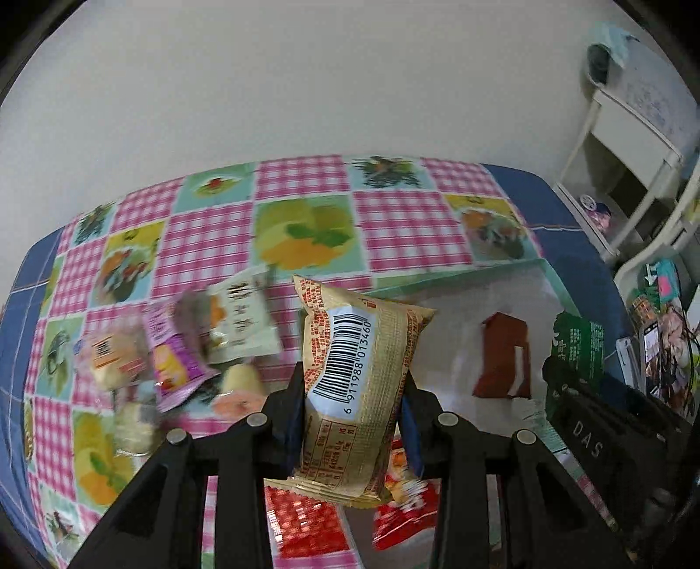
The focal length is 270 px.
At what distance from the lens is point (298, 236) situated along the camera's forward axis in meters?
0.286

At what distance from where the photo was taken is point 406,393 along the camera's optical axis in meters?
0.097

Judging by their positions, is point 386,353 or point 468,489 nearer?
point 468,489

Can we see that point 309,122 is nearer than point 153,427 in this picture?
No

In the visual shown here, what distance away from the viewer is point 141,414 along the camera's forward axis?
6.60 inches

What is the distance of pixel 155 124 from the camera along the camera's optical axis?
0.249 m

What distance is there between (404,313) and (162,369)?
19.6 centimetres

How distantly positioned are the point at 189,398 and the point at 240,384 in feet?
0.234

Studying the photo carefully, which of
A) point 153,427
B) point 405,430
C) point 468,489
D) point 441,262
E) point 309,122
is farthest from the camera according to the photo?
point 309,122

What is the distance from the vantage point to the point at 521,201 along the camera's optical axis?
361 mm

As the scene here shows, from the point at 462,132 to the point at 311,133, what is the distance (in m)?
0.247

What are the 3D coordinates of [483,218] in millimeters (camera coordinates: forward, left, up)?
(323, -183, 113)

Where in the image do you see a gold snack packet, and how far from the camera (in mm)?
(357,385), 91 mm

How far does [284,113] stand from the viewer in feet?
0.979

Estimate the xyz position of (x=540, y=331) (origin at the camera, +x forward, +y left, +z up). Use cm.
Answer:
(24.4, -21.5, -3.4)

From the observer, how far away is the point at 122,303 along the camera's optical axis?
0.238 meters

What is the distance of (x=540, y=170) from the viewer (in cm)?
42.3

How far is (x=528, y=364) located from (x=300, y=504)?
0.731 ft
